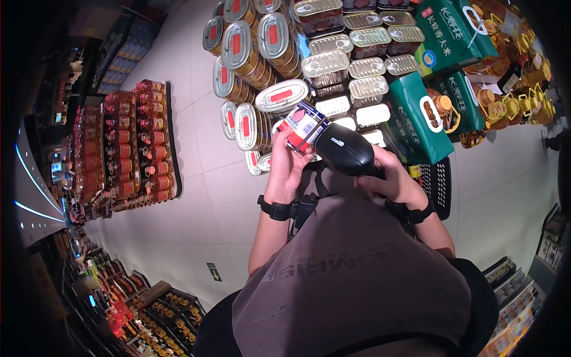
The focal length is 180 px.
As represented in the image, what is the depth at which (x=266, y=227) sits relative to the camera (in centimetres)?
35.5

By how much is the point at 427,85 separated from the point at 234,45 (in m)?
0.67

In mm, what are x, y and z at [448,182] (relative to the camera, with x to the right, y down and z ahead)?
(896, 35, 783)

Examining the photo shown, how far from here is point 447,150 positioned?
35.8 centimetres

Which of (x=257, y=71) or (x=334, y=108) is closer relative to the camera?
(x=257, y=71)

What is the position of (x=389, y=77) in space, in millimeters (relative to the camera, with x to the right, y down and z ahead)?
(240, -250, 366)

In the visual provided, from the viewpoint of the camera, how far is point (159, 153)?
1541 mm

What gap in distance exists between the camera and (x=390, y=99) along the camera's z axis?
43.9 centimetres

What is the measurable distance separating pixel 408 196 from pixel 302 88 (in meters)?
0.35

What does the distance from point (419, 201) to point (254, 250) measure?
1.108ft

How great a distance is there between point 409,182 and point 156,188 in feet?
6.77

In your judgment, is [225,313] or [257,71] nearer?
[225,313]

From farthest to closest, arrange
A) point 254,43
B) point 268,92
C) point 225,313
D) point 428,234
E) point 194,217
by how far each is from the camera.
point 194,217
point 268,92
point 254,43
point 428,234
point 225,313

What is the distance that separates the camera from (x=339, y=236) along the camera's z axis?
0.27 meters

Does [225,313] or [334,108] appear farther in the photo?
[334,108]

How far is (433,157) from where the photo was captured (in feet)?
1.22

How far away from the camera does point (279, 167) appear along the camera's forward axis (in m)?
0.33

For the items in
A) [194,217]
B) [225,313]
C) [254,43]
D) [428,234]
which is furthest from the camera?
[194,217]

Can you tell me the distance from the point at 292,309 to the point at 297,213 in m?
0.21

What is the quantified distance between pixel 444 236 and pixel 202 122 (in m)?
2.03

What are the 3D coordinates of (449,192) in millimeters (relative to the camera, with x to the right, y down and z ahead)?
(903, 93, 779)

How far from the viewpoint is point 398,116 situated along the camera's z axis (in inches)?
17.43

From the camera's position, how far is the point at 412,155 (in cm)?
49.2
